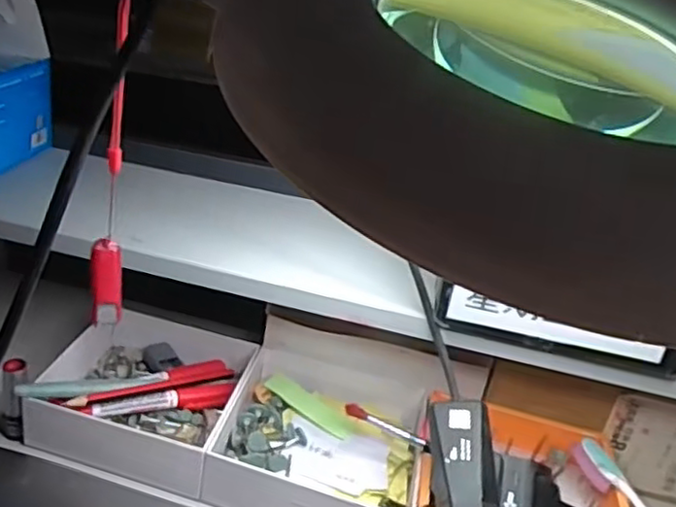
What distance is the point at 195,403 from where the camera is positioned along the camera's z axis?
0.490 m

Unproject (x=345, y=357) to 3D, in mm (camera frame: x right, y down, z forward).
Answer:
(4, 83, 538)

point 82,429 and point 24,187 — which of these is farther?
point 24,187

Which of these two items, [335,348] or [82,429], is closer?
[82,429]

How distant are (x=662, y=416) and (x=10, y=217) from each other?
532mm

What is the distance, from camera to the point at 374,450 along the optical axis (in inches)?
18.46

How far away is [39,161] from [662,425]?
0.528 m

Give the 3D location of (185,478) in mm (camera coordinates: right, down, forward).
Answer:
(-99, 146, 426)

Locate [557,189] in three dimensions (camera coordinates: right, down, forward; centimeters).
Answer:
(5.4, -1.6, 17.7)

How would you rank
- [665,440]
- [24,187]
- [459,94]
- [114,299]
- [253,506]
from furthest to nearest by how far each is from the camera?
[24,187], [665,440], [253,506], [114,299], [459,94]

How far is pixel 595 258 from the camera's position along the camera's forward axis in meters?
0.168

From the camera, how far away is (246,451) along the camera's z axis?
1.509 ft

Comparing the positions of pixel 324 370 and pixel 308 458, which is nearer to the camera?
pixel 308 458

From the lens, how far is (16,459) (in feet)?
1.446

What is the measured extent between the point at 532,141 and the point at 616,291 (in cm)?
4.5

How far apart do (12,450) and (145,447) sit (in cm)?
10.1

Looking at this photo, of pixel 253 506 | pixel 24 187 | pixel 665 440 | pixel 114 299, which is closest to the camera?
pixel 114 299

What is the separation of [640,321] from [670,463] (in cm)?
39.2

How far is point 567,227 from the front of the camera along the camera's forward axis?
172 millimetres

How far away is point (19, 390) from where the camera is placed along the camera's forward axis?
16.65 inches

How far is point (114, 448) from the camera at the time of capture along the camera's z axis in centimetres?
44.0

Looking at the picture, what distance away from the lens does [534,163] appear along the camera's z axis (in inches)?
7.14

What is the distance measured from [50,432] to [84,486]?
47 millimetres
